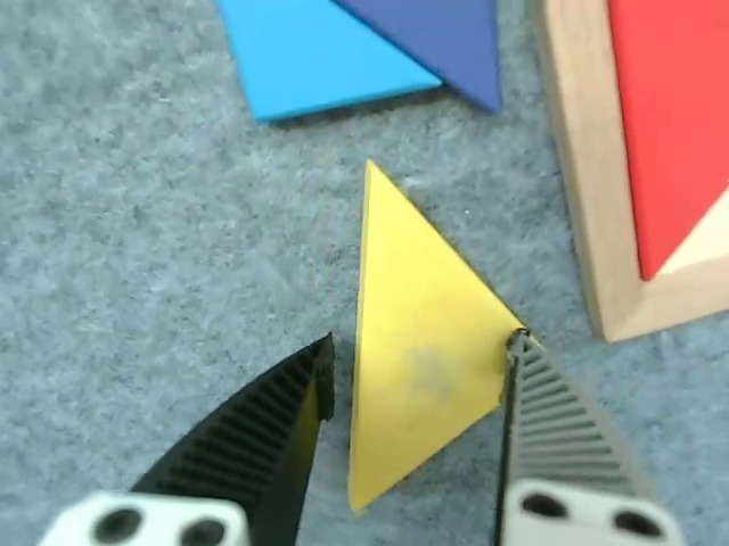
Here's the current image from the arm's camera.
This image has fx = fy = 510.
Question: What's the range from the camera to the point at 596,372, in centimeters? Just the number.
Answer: 13.7

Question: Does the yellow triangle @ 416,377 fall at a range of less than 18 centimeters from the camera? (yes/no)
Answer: Yes.

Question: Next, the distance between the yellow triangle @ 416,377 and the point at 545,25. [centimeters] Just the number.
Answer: 8.2

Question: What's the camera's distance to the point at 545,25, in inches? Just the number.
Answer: 3.7

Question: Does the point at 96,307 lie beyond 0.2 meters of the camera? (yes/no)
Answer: No.

